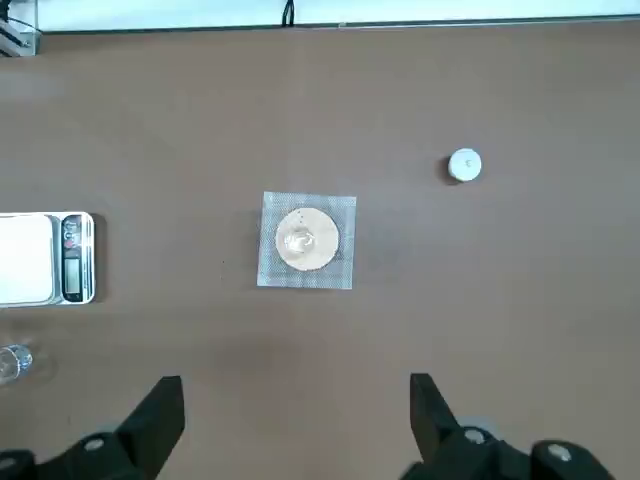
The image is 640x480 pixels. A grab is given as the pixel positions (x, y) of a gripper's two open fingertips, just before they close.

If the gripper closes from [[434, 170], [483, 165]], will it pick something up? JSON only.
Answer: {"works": true}

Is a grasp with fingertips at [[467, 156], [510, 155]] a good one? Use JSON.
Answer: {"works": false, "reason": "finger_hits_object"}

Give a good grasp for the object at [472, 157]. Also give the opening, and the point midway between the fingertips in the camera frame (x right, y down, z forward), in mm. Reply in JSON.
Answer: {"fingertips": [[448, 149], [469, 186]], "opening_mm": 70, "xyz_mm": [227, -122, 639]}

